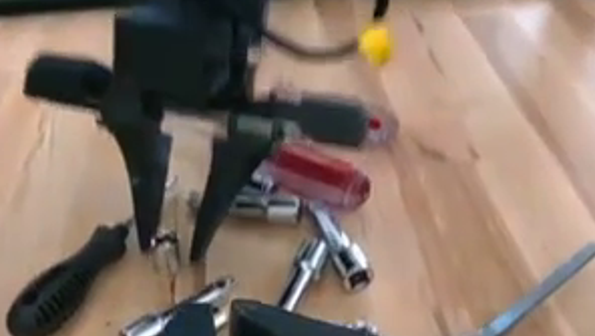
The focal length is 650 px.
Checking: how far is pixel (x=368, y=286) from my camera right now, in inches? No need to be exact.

~14 in

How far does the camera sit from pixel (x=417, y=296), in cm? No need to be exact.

~35 cm

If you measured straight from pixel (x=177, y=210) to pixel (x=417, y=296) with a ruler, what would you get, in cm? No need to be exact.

~15 cm

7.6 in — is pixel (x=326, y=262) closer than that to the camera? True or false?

false

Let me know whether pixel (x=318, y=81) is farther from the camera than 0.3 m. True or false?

true

